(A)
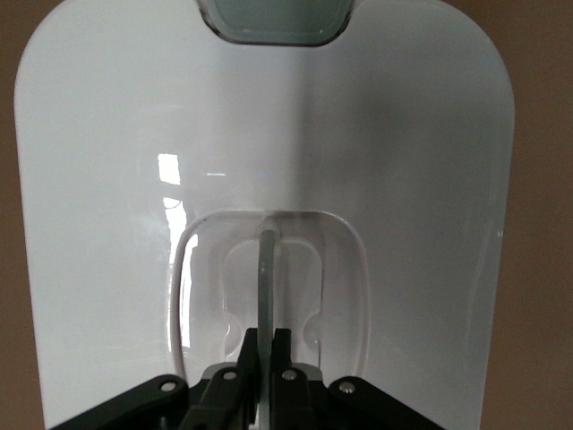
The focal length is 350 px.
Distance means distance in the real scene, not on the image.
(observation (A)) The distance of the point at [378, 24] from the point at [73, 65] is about 0.17 m.
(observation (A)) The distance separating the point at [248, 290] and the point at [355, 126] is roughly 0.12 m.
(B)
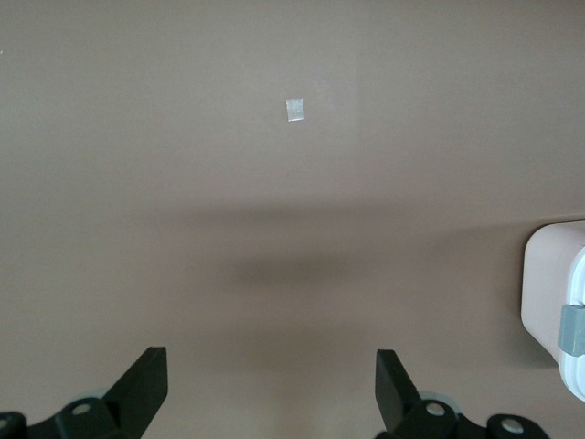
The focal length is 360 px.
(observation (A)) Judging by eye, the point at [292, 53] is 0.19 m from the camera.
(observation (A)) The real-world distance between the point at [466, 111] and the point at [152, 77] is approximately 0.19 m.
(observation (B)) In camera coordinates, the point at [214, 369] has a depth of 0.61 m.
